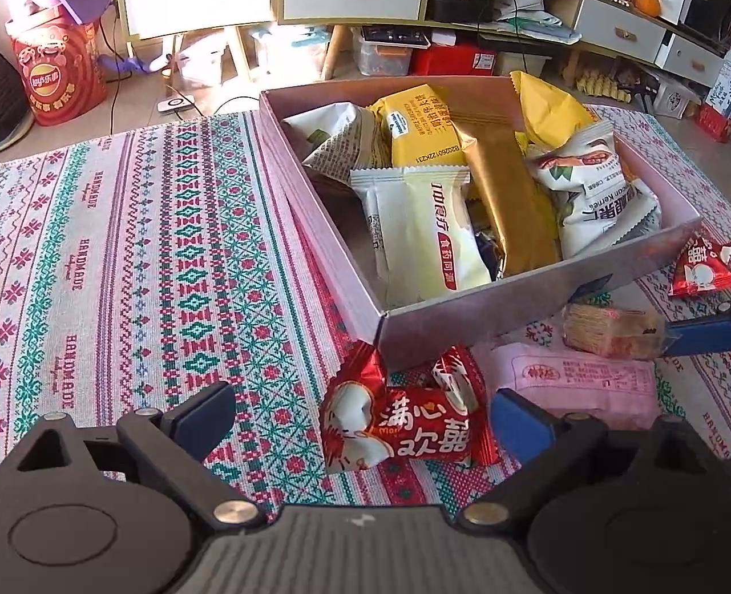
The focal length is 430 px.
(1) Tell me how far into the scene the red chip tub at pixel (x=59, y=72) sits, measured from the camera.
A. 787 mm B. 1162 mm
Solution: A. 787 mm
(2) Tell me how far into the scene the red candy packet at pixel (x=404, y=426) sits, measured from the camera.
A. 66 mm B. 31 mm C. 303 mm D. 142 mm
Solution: D. 142 mm
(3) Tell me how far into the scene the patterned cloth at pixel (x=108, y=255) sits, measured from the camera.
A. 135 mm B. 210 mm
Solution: B. 210 mm
